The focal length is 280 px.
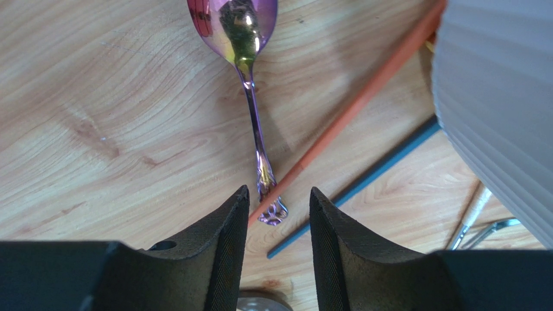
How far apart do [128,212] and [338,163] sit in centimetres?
14.0

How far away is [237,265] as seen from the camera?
0.351ft

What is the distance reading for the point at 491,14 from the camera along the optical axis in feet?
0.28

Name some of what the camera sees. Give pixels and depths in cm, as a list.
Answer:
- purple spoon (248, 97): 13.5 cm
- orange chopstick (363, 97): 14.3 cm

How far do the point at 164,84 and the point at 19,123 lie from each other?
0.08m

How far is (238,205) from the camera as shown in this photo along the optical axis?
0.11 metres

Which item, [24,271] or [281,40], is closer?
[24,271]

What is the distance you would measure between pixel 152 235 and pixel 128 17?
5.56 inches

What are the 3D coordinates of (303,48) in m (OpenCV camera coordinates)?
(0.010, -0.051, 0.129)

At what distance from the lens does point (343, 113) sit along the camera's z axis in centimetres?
14.8

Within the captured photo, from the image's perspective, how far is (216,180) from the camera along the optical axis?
0.563 ft

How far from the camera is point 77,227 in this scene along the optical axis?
0.19m

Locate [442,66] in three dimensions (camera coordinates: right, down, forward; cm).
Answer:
(6.4, -3.6, 11.1)

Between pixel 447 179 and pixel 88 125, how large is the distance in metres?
0.21

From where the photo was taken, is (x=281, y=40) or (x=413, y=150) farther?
(x=413, y=150)

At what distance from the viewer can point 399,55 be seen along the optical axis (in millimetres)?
131

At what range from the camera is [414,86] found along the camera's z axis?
0.461 ft
